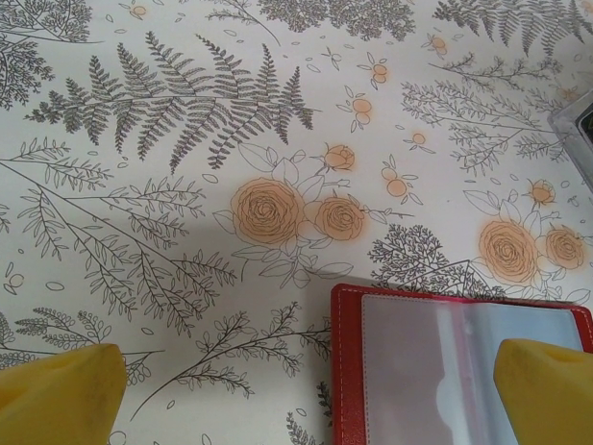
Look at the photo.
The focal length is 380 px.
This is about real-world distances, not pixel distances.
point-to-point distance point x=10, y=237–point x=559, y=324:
29 centimeters
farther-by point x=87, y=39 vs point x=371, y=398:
6 centimeters
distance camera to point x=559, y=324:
20 centimeters
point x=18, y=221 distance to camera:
18 centimeters
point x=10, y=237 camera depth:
18 centimeters
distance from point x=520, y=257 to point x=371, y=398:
13 centimeters
